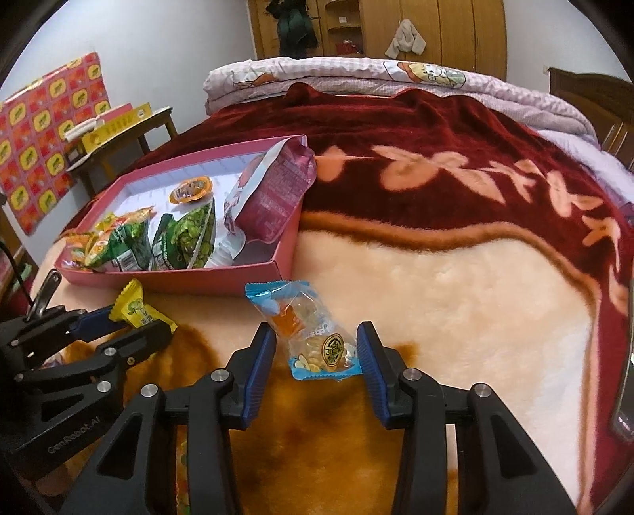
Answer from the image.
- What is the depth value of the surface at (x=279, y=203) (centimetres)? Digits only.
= 12.2
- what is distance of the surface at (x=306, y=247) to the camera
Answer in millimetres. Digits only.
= 168
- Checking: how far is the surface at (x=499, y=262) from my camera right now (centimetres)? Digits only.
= 14.1
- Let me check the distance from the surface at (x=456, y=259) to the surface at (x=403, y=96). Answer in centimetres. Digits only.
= 70.9
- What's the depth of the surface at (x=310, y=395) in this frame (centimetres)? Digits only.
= 10.5
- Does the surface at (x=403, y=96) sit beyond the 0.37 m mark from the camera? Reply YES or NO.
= YES
